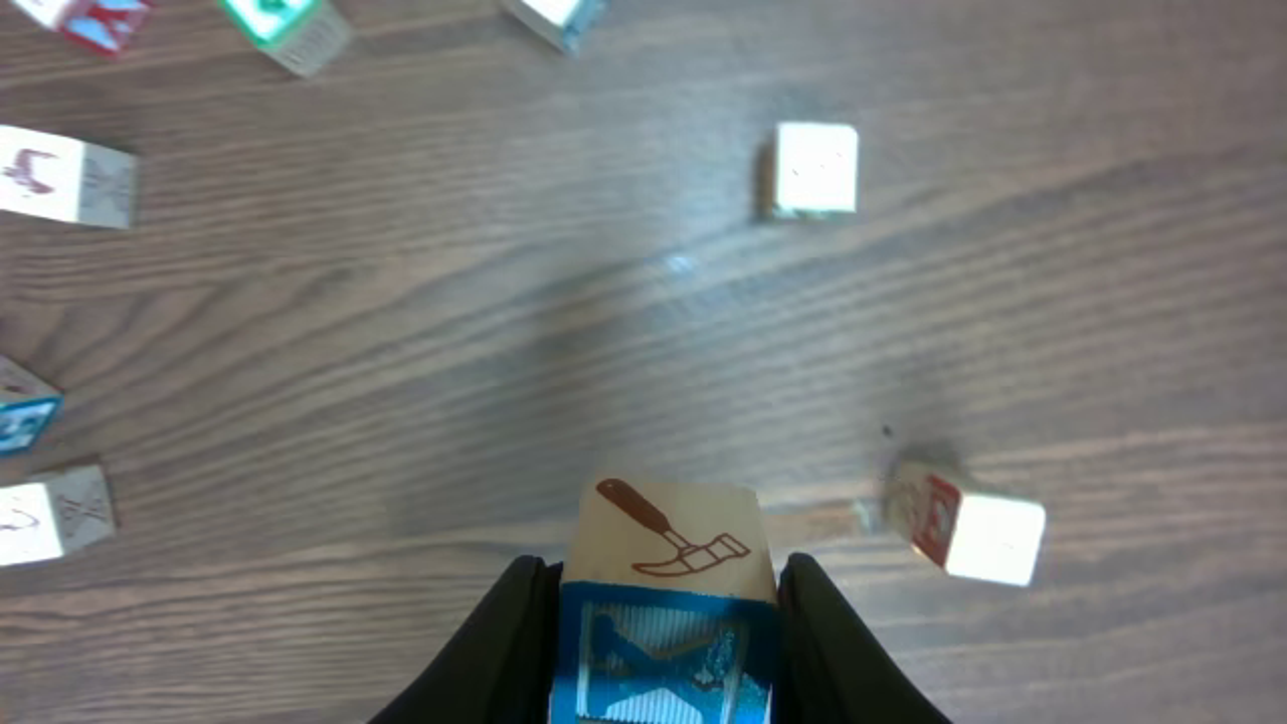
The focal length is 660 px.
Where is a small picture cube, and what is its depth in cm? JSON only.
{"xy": [815, 149], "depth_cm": 24.3}
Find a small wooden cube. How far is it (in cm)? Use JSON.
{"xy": [65, 177], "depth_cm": 23.8}
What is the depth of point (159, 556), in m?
0.285
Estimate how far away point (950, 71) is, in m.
0.271
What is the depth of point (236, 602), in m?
0.288
